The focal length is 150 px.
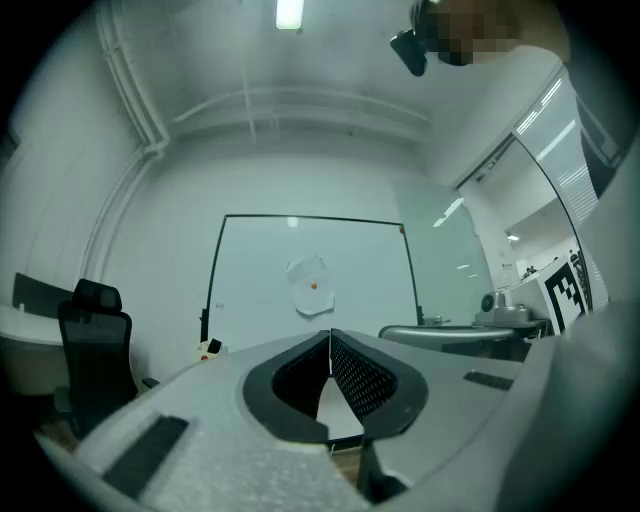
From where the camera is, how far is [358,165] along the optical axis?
64.20 inches

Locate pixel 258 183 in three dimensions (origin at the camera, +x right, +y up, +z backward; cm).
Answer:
(-65.5, 72.7, -135.7)

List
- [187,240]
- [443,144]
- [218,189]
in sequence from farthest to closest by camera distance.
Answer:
[443,144]
[218,189]
[187,240]

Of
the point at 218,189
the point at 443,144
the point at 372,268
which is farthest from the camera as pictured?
the point at 443,144

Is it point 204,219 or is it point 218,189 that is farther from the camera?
point 218,189

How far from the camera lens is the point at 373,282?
2.750ft

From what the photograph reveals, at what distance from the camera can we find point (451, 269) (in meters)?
1.060

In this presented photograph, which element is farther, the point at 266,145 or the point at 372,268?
the point at 266,145

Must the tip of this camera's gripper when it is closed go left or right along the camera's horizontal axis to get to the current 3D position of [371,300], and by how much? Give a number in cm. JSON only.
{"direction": "right", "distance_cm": 25.6}

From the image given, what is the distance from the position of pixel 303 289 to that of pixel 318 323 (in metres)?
0.191

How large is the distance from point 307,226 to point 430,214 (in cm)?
126.0

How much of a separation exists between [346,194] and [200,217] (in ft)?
4.684

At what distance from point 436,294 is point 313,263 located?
3.085 feet

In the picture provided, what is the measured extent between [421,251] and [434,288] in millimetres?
316

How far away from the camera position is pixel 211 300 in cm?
67.9

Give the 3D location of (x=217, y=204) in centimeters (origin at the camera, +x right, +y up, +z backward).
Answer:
(-101.5, 49.3, -122.6)

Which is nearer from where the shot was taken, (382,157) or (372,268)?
(372,268)

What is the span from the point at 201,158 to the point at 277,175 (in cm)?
115.9

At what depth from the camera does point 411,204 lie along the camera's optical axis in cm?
133.5

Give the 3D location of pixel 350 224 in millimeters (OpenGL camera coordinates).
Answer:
(169, 202, -947)

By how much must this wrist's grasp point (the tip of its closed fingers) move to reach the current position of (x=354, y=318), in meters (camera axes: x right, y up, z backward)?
(0.153, -0.278, -0.648)

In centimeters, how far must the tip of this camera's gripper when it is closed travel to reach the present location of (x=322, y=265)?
71.9

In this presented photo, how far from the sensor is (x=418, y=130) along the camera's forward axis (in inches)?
62.34

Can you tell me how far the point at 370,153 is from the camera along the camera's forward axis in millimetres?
1766

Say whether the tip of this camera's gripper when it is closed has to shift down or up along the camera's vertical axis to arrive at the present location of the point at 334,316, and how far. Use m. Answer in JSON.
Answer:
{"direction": "down", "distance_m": 0.260}

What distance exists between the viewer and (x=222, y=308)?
2.223ft

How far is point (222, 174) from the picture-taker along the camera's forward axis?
135.5 centimetres
